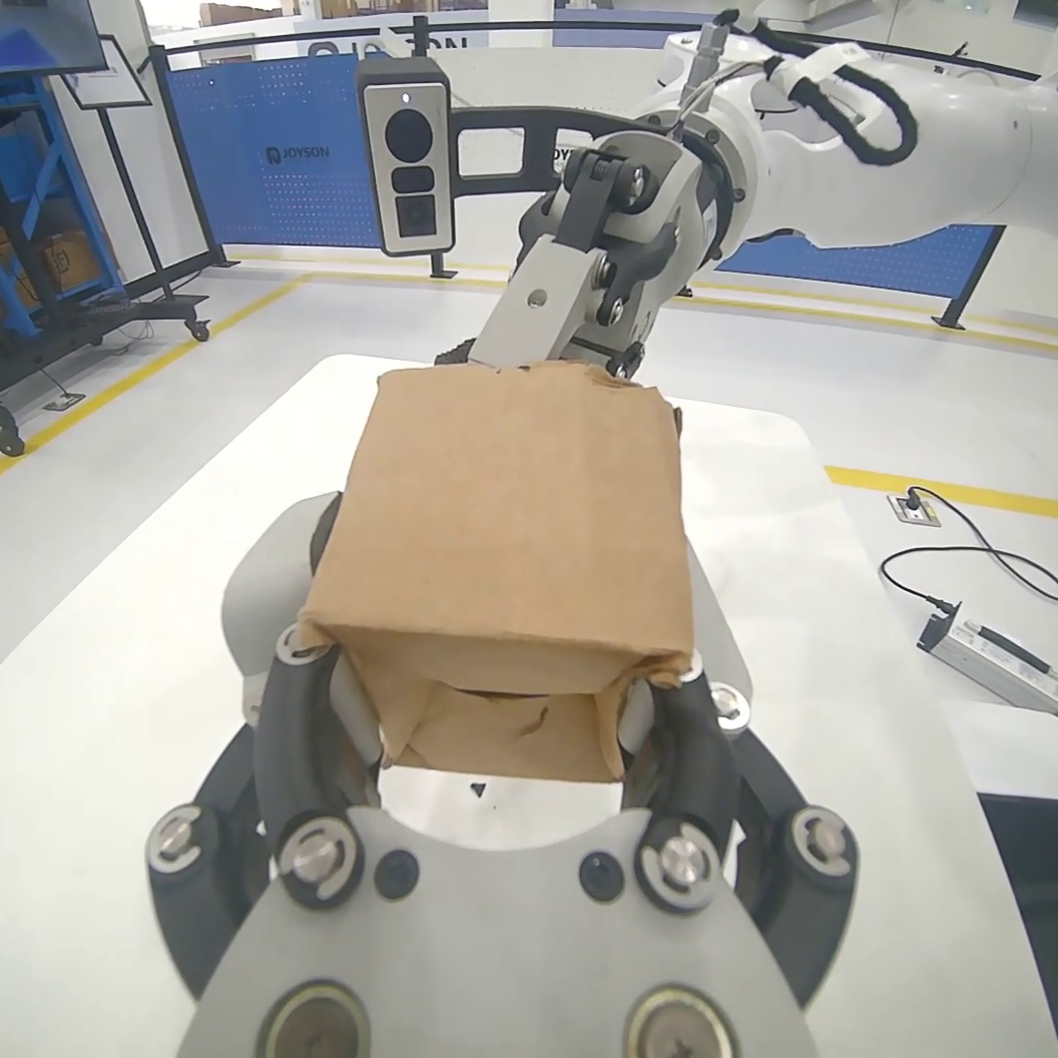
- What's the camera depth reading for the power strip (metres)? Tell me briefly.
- Looks like 0.936 m.
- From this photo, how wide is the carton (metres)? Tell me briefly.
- 0.070 m, roughly.
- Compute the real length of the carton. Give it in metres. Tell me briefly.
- close to 0.101 m
